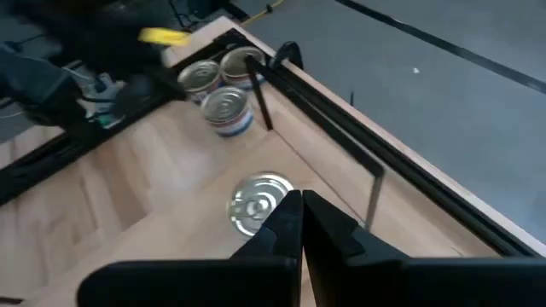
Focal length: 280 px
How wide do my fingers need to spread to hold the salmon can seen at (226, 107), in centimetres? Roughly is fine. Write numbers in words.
Eight centimetres.

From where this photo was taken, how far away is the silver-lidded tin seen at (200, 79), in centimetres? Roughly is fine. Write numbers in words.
Fifty-three centimetres.

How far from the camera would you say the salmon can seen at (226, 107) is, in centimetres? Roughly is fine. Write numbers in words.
Forty-eight centimetres.

